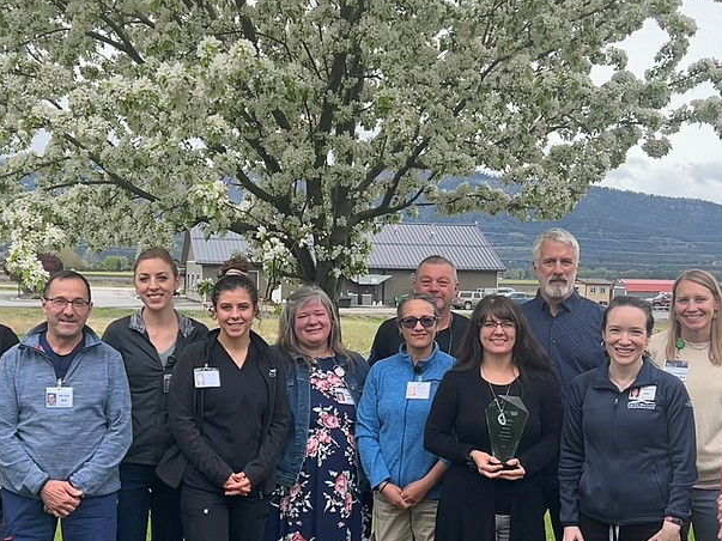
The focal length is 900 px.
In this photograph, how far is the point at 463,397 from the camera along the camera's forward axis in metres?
5.36

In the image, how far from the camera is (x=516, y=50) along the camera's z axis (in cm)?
687

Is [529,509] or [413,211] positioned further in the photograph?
[413,211]

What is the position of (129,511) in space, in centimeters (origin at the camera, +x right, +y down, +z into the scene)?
(-150, 156, 566)

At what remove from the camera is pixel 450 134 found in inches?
268

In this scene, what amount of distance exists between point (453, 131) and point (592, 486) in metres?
2.96

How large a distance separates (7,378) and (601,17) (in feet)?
16.6

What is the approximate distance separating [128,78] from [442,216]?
9.32 feet

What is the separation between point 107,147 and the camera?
5.89 m

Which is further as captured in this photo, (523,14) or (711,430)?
(523,14)

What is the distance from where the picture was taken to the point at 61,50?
6859 millimetres

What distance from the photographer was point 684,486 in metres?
4.77

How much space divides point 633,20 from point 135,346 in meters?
4.50

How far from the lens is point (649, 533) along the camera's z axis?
483cm

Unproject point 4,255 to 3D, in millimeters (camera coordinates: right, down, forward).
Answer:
(-2243, -87, 5636)

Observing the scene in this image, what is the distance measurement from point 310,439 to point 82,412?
150 centimetres

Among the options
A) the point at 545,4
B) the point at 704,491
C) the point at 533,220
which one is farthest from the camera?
the point at 533,220

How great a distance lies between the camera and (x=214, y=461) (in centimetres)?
533

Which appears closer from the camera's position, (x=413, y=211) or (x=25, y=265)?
(x=25, y=265)

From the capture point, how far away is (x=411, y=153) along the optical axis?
7051mm

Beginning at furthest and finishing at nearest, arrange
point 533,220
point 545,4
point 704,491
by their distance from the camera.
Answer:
point 533,220, point 545,4, point 704,491

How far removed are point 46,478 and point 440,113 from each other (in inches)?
148

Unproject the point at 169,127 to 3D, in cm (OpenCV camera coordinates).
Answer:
(-120, -88, 570)
